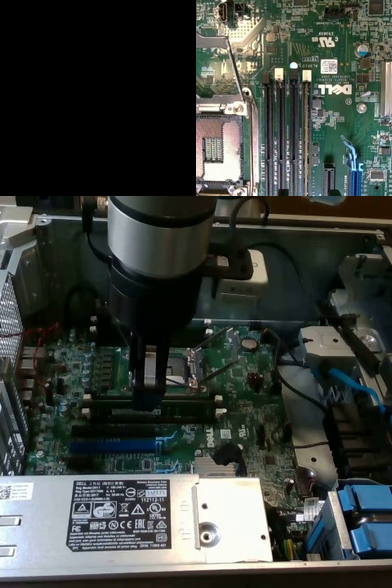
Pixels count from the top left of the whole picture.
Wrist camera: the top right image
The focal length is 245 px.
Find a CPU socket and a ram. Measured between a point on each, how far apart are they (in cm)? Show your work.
CPU socket: at (212, 148), depth ≈ 20.4 cm
Ram: at (306, 139), depth ≈ 19.8 cm
Gap across the image ≈ 7.9 cm
Depth gap = 20.4 - 19.8 = 0.6 cm
Straight-line distance = √(gap across the image² + depth gap²) = √(7.9² + 0.6²) = 7.9 cm
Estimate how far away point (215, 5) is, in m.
0.196
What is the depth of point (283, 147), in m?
0.199
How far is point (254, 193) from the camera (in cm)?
20.6
